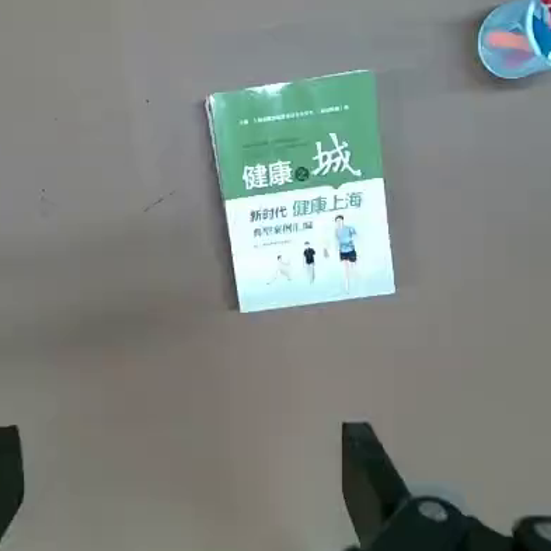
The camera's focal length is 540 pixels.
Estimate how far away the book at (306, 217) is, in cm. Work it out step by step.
True size ~ 23.9 cm
Edges: (289, 82), (317, 302)
Size in pixels = sqrt((317 - 289)**2 + (302 - 82)**2) = 222 px
Depth = focal length * true size / size in pixels = 540 * 23.9 / 222 = 58.1 cm
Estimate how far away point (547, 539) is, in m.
0.087
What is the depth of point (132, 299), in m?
0.641
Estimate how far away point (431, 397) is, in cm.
66.3
